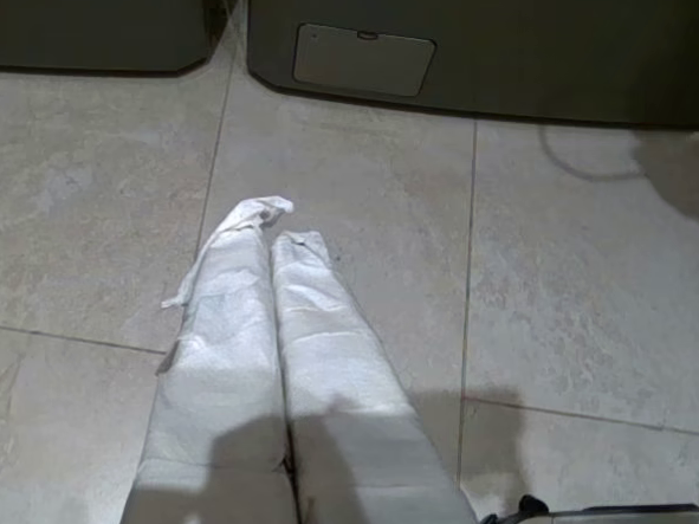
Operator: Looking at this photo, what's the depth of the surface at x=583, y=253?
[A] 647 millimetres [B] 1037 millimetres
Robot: B
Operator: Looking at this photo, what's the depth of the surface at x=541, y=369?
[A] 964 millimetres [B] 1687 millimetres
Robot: A
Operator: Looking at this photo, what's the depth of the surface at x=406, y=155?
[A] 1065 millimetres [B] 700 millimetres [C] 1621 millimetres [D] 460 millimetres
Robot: A
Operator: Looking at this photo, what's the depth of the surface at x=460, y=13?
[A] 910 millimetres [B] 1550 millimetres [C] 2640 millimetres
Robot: A
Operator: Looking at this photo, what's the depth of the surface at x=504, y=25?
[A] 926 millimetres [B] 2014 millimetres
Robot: A
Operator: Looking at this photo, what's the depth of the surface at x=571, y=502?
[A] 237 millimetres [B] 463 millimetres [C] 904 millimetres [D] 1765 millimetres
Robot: C
